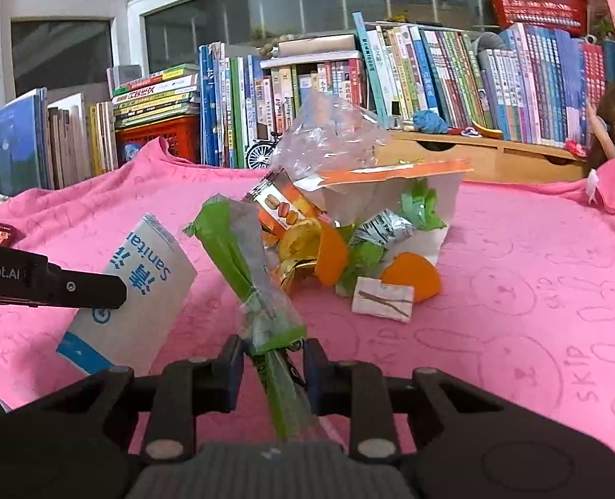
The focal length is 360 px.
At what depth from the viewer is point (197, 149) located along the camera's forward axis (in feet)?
2.442

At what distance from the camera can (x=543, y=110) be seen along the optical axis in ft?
1.751

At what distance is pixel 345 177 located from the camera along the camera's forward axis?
0.286 m

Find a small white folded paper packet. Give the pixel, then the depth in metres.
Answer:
[383,299], 0.248 metres

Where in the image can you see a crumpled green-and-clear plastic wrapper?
(257, 288)

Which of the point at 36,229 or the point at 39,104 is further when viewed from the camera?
the point at 39,104

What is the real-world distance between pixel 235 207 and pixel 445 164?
0.177 m

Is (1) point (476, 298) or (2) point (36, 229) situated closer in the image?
(1) point (476, 298)

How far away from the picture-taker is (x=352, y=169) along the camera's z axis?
294mm

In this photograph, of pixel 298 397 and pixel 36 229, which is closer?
pixel 298 397

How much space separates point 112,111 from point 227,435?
854mm

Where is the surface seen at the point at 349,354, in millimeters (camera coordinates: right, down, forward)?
(26, 64, 215)

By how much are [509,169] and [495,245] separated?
304 mm

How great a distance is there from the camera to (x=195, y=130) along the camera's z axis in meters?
0.725

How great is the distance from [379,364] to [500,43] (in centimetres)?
62.4

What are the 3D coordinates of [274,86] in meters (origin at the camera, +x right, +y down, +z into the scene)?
(-0.061, -0.331, 0.683)

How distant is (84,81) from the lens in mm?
822

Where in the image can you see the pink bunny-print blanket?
(545, 298)

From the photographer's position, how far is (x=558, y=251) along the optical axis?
32.9cm

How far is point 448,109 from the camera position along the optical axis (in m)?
0.629
